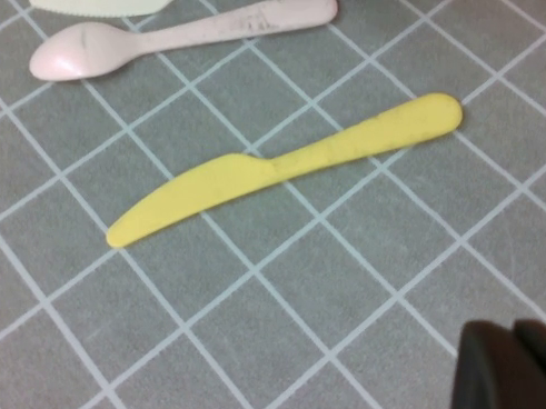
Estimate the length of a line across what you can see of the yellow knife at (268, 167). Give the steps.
True size ≈ 17.4 cm
Edge pixels: (115, 221), (458, 102)
Size in the image = √((458 - 115)² + (221 - 102)²) = 363 px
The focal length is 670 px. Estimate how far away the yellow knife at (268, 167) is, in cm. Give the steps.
Depth = focal length × true size / size in the image = 670 × 17.4 / 363 = 32.1 cm
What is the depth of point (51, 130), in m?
0.340
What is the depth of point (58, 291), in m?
0.303
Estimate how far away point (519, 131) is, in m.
0.326
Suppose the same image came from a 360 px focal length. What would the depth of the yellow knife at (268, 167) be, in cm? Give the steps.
Depth = focal length × true size / size in the image = 360 × 17.4 / 363 = 17.3 cm
